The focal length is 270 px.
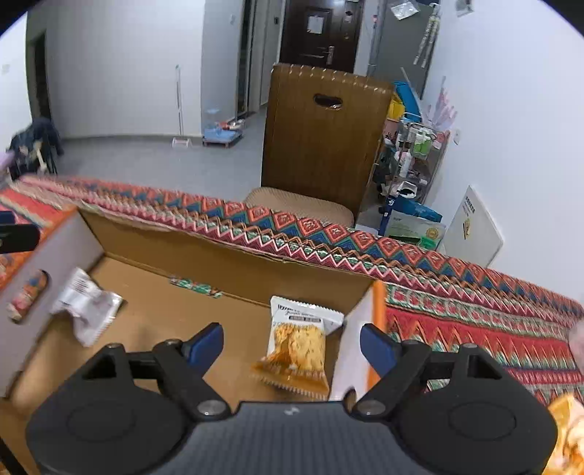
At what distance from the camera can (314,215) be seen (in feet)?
2.769

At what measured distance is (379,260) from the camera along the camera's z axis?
31.7cm

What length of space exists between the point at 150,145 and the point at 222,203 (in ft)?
8.680

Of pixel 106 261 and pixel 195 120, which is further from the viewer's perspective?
pixel 195 120

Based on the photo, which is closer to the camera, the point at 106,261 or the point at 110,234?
the point at 110,234

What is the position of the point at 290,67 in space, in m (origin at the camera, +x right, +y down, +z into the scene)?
(-0.010, -0.630, 0.705)

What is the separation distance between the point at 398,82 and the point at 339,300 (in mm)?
2414

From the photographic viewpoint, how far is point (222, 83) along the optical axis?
2314 millimetres

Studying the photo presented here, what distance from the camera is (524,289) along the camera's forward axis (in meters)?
0.308

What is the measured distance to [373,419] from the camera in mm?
53

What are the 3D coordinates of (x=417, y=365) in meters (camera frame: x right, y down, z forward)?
(0.038, 0.032, 0.074)

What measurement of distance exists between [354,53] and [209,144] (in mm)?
2702

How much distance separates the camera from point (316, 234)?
0.340 metres

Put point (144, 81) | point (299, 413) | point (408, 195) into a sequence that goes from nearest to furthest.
point (299, 413), point (408, 195), point (144, 81)

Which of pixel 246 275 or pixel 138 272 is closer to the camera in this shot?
pixel 246 275

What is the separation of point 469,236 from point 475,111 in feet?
2.185

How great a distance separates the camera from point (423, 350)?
0.084 m

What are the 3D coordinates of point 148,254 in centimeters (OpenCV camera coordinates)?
(-14.3, -0.9, 24.2)

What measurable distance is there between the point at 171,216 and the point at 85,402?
33.0 cm

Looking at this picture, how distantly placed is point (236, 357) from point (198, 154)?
238.8 centimetres

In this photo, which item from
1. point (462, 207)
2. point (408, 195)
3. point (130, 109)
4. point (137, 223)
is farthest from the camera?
point (130, 109)

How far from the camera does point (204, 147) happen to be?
2.318 meters

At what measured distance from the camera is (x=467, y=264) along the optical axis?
0.332 metres
